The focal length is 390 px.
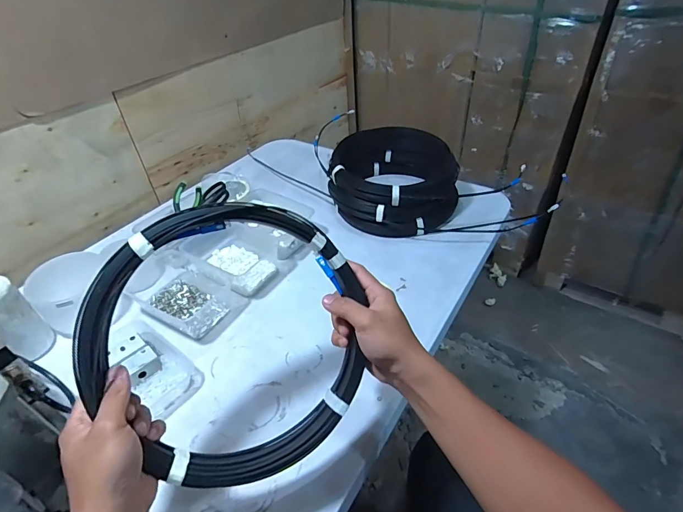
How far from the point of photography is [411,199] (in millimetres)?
766

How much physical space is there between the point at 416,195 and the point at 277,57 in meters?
0.83

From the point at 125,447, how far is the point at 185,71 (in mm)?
1005

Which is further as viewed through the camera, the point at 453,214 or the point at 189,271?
the point at 453,214

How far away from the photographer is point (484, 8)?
1.20m

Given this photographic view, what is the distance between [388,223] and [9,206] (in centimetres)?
79.7

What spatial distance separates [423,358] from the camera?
40.1cm

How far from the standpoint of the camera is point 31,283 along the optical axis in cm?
62.7

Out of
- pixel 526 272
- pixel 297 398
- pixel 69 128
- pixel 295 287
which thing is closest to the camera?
pixel 297 398

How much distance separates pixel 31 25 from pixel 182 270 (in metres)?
0.55

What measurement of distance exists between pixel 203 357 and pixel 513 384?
1102mm

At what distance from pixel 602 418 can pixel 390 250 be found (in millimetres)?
969

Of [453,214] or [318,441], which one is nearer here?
[318,441]

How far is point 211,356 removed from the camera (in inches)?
24.76

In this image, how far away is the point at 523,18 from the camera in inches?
45.40

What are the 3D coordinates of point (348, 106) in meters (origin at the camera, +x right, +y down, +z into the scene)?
(0.031, -0.670, 1.720)

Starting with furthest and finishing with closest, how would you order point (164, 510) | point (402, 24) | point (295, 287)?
point (402, 24) → point (295, 287) → point (164, 510)

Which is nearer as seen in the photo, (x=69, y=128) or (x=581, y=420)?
(x=69, y=128)

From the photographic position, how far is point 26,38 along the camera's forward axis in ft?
2.43

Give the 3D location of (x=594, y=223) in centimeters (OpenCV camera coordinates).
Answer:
(90.5, -11.6, 137.2)

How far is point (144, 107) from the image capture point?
0.99 meters

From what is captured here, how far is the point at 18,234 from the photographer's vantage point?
84.0 cm

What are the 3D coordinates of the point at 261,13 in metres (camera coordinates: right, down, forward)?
(-0.245, -0.743, 1.177)
